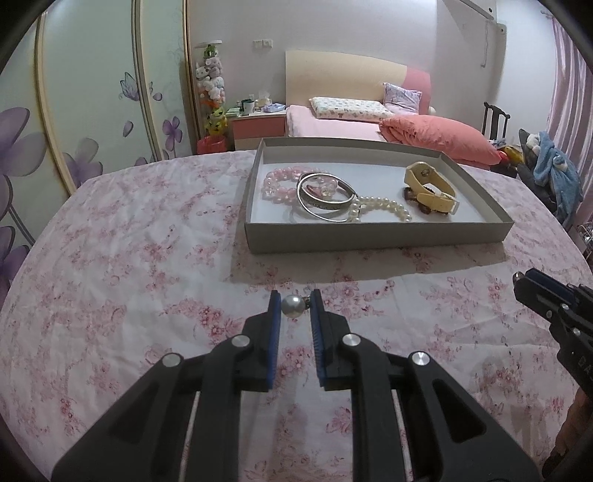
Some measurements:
Operator: Need to know the nearer one: the round grey pearl earring located at column 292, row 306 or the spot at pixel column 277, row 63.
1. the spot at pixel column 277, row 63 2. the round grey pearl earring located at column 292, row 306
Robot: 2. the round grey pearl earring located at column 292, row 306
Operator: Need to know the nearer one: the spot at pixel column 227, row 259 or the spot at pixel column 361, row 119.
1. the spot at pixel column 361, row 119 2. the spot at pixel column 227, row 259
Robot: 2. the spot at pixel column 227, row 259
Operator: Need to know the nearer one: the spot at pixel column 312, row 419 or the spot at pixel column 385, row 89.
1. the spot at pixel column 312, row 419 2. the spot at pixel column 385, row 89
Robot: 1. the spot at pixel column 312, row 419
Operator: How far back from the lens is the spot at pixel column 448, row 263?
1. 19.1cm 2. 9.7cm
Robot: 1. 19.1cm
